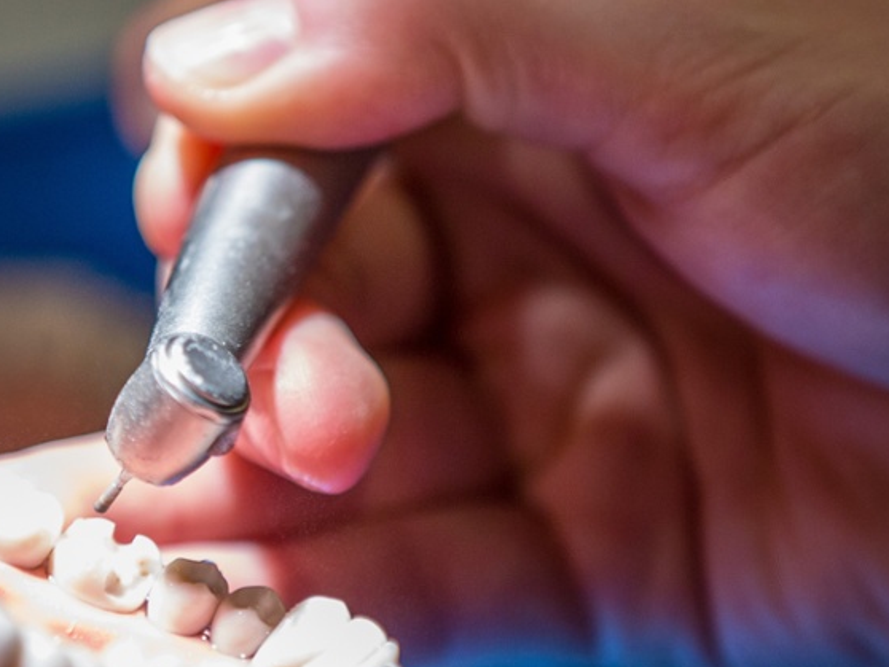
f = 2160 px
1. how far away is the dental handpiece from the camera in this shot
roughly 20.2 centimeters
